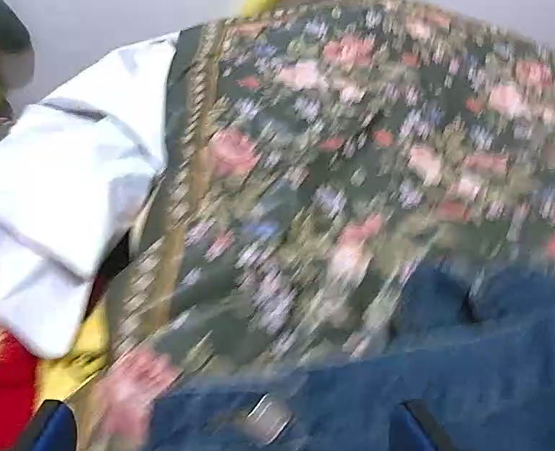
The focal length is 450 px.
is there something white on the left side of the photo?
yes, there's a white cloth-like item on the left.
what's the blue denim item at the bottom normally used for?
it's normally used as clothing to wear.
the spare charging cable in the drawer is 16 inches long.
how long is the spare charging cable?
the spare charging cable is 16 inches long.
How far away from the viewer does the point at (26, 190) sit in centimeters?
37.5 centimeters
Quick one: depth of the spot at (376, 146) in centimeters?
42.3 centimeters
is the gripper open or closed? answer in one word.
open
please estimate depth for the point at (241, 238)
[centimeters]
34.2 centimeters
